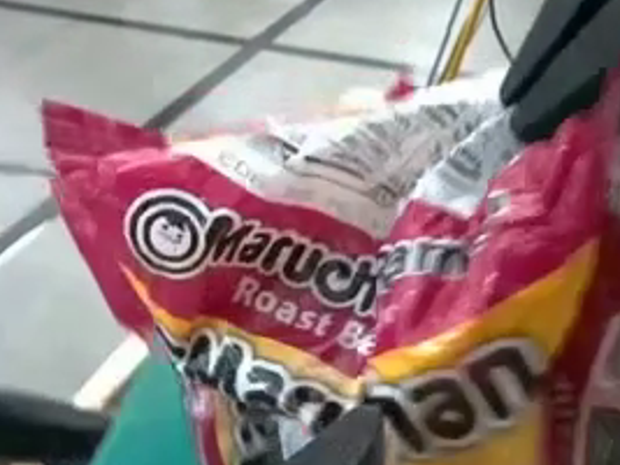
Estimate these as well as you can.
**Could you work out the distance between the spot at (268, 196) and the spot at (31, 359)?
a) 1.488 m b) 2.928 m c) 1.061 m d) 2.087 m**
a

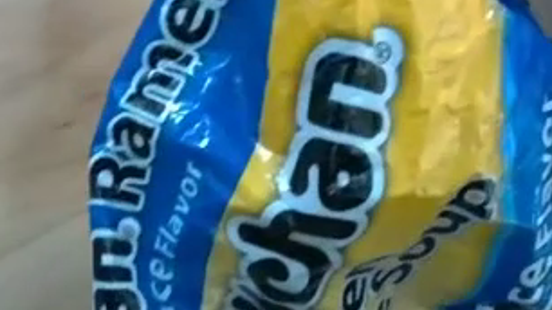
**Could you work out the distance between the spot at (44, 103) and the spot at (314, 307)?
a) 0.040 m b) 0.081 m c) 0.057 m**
c

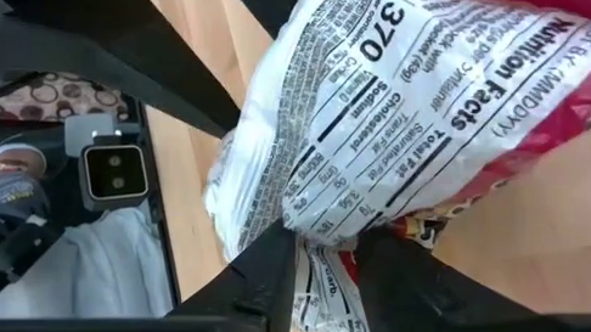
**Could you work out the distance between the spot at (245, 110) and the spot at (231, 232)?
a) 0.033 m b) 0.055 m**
a

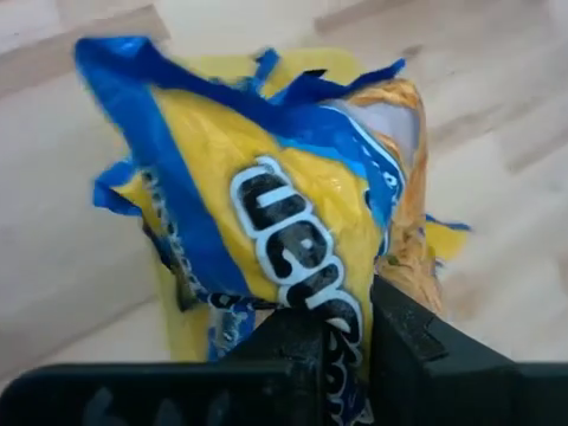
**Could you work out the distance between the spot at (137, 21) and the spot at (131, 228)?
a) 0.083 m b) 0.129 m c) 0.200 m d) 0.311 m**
b

